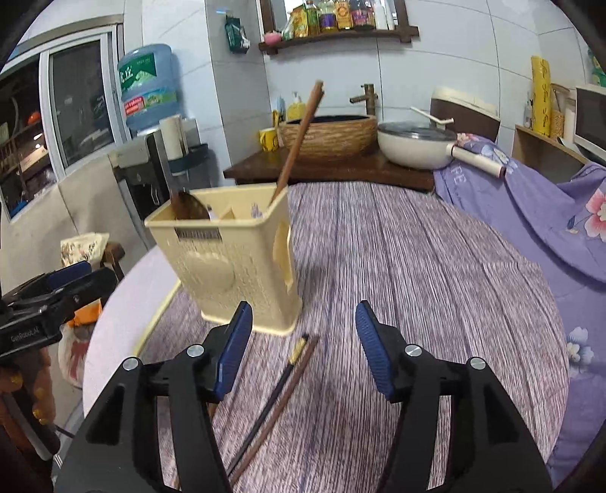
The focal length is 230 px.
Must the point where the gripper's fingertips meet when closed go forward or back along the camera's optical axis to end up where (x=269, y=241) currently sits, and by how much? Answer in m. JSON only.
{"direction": "forward", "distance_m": 0.054}

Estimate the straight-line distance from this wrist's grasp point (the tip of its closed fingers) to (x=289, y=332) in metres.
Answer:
0.146

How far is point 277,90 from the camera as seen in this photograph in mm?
1038

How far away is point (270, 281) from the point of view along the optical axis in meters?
0.206

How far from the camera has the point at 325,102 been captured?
3.283 ft

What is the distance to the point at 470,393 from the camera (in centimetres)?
4.7

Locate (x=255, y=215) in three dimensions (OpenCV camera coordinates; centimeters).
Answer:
(-5.0, -3.1, 24.3)

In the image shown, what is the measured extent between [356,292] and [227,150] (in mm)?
868

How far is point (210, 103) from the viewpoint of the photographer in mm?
799

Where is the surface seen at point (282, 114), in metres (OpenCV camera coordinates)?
(-0.106, -0.678, 1.081)

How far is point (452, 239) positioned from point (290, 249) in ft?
0.999

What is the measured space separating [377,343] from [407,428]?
43 millimetres

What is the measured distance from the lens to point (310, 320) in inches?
10.70

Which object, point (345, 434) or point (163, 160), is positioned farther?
point (163, 160)

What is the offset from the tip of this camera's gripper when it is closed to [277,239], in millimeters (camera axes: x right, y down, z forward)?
(-23, -41, 70)

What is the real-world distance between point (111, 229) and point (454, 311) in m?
1.296

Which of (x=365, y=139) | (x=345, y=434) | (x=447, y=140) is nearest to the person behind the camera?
(x=345, y=434)

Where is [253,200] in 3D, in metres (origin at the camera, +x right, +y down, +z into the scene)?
(-0.051, -0.045, 0.234)

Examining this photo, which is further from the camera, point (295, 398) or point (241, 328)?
point (295, 398)

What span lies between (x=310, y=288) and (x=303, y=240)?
0.385ft

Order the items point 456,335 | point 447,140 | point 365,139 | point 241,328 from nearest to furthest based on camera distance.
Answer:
point 241,328
point 456,335
point 447,140
point 365,139

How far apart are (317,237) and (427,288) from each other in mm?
205

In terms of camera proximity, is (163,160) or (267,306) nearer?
(267,306)

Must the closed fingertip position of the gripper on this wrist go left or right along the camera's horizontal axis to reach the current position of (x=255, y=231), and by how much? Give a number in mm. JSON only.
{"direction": "left", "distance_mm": 36}

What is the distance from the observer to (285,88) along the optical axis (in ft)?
3.349

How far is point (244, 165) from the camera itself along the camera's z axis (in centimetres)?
91.8

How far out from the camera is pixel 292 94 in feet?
3.381
